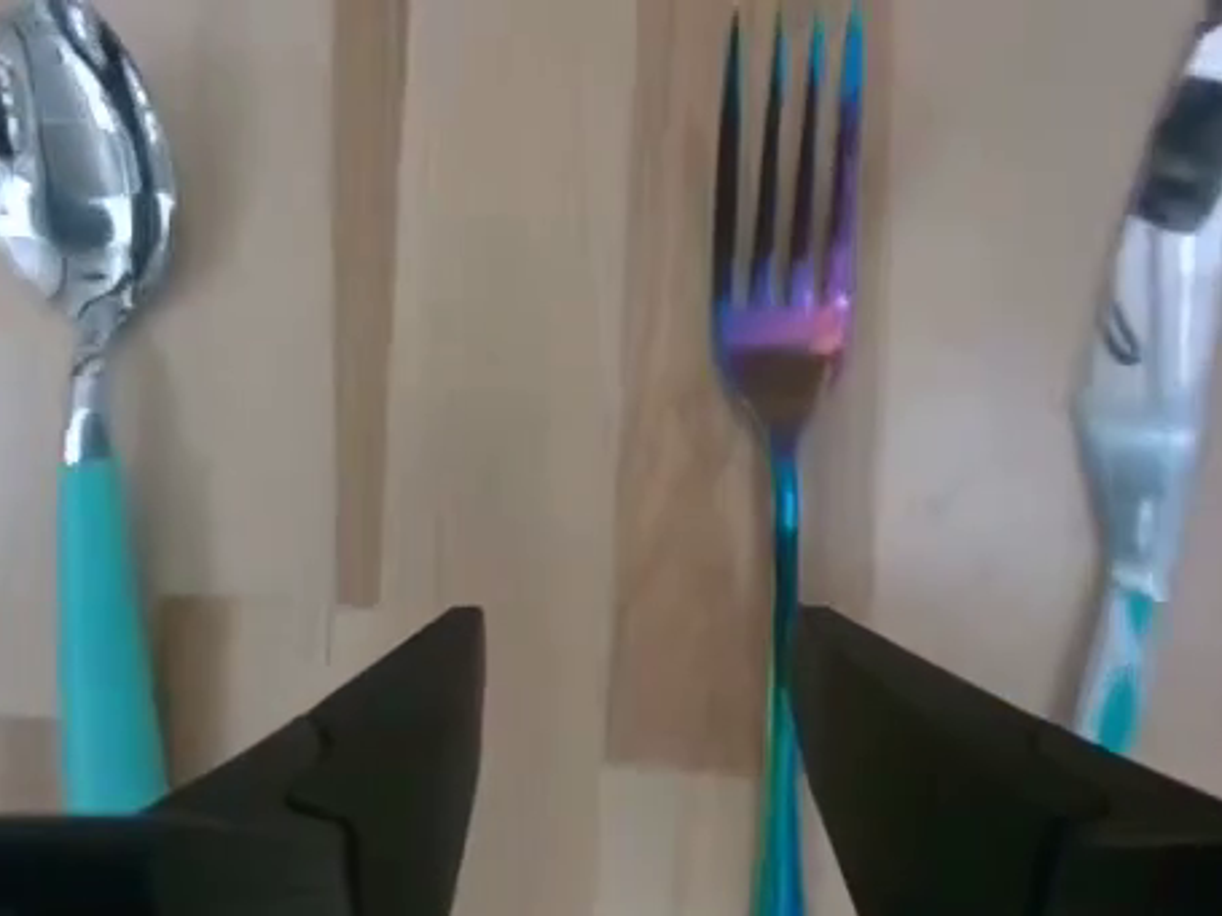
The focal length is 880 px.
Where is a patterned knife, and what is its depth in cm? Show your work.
Location: (1156, 404)
Edge pixels: (1079, 355), (1206, 378)
Apparent span = √((1206 − 1079)² + (378 − 355)²) = 129 px
True span ≈ 2.1 cm
Distance from the camera = focal length × true span / apparent span = 880 × 2.1 / 129 = 14.3 cm
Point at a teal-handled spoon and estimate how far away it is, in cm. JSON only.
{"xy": [95, 484], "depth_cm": 16.1}
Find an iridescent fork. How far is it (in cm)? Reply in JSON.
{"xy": [782, 350], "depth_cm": 15.7}
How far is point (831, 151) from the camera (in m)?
0.157
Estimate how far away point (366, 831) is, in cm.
6.1
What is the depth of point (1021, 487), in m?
0.152
